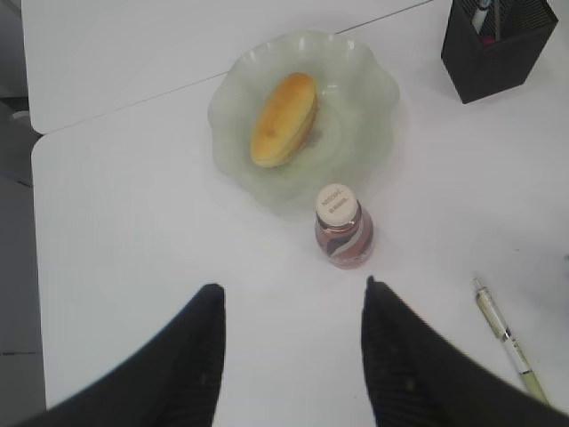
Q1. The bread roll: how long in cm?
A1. 11.8 cm

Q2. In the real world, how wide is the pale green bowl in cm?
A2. 20.7 cm

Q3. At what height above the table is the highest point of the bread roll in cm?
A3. 6.6 cm

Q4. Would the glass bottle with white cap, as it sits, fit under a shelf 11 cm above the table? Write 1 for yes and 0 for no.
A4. 0

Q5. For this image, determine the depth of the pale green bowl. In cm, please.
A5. 52.9 cm

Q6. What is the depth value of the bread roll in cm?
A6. 48.2 cm

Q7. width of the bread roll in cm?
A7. 5.8 cm

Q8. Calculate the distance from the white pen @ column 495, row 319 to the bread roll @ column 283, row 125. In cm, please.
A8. 29.3 cm

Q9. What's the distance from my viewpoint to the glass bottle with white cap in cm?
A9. 35.8 cm

